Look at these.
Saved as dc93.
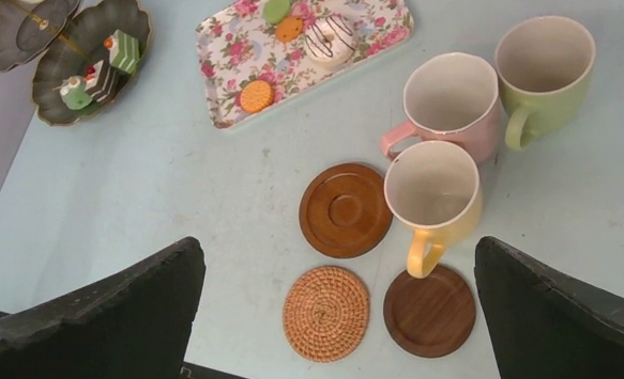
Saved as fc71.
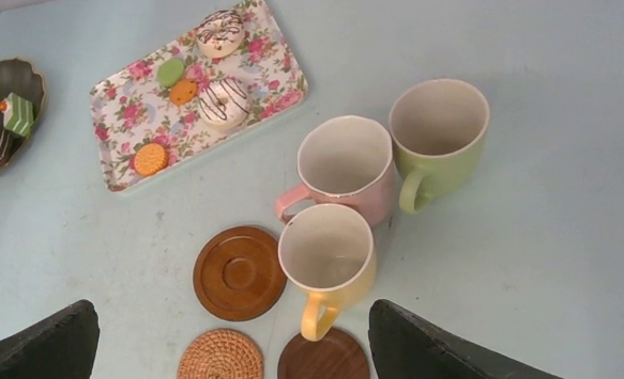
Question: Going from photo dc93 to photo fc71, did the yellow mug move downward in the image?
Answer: Yes

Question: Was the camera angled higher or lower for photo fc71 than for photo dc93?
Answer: Higher

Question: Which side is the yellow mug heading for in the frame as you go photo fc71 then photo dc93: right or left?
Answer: Right

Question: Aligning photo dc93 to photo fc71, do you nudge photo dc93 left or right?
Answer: Left

